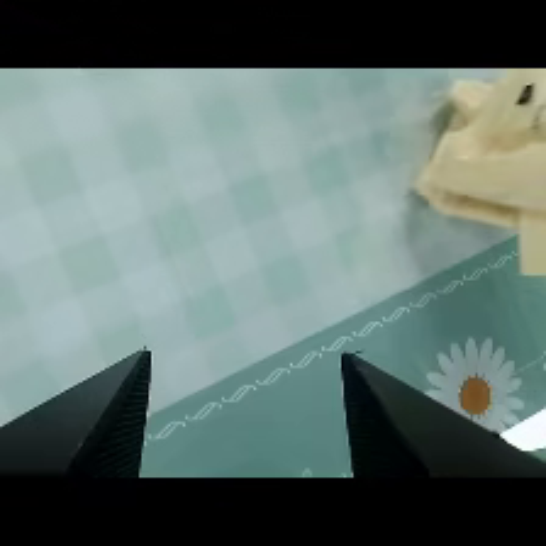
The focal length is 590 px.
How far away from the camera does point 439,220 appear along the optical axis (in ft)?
1.918

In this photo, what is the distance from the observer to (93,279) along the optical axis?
469 millimetres

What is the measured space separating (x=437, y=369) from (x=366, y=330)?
86 mm

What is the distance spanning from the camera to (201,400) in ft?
1.610

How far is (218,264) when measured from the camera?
19.87 inches

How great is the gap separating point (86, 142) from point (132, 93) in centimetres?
5.9

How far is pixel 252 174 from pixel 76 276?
17.6 centimetres

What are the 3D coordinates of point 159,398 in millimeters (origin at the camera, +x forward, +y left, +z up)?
(479, 78, -95)

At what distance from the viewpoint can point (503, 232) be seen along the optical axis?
612 millimetres

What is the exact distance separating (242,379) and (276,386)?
3.2cm

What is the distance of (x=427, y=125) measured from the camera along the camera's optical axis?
1.929 feet

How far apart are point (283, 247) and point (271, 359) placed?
0.101 meters

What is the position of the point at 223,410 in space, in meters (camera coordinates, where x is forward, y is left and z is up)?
(0.496, 0.027, -0.109)

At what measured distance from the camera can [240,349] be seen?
19.91 inches

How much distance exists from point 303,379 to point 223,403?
7.7cm

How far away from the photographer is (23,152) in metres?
0.459

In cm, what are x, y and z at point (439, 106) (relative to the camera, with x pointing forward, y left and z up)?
(59.4, -18.8, 18.0)

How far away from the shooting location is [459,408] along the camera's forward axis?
575mm
